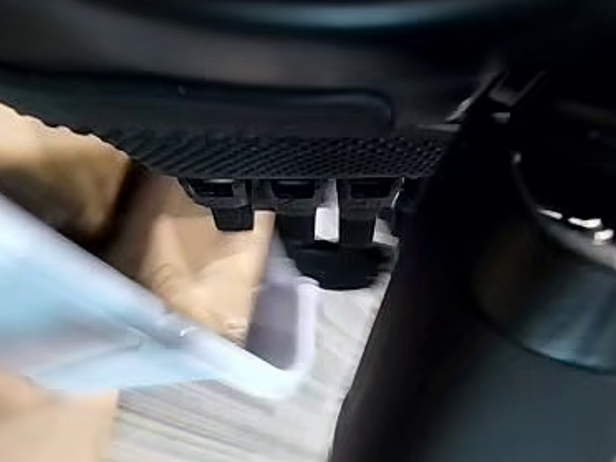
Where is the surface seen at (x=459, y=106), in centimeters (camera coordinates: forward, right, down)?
(6.1, 1.8, -1.5)

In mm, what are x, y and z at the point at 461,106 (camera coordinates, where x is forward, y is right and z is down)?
(61, 18, -15)

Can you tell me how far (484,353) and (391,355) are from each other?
0.017 meters

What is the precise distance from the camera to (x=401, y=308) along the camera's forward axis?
7.4 centimetres

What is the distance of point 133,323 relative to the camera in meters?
0.423

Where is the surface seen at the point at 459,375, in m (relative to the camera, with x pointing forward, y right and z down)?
(0.068, 0.021, 0.020)

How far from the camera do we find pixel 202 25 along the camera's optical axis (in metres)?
0.055

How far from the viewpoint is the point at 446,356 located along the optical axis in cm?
6.8

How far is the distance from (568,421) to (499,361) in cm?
1.4

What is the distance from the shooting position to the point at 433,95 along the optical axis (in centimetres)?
6.1

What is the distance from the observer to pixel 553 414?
6.5cm

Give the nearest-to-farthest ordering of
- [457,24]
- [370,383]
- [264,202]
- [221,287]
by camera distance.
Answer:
[457,24] → [370,383] → [264,202] → [221,287]

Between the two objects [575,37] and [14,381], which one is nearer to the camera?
[575,37]

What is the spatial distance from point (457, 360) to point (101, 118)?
58 millimetres

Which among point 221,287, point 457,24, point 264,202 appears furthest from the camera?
point 221,287

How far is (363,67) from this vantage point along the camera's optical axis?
0.190 ft

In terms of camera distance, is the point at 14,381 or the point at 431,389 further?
the point at 14,381

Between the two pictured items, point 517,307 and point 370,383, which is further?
point 370,383

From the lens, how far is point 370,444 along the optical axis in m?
0.083

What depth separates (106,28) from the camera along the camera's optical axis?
2.21 inches

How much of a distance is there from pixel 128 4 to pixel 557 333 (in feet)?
0.197

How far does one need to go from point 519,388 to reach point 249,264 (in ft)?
1.549
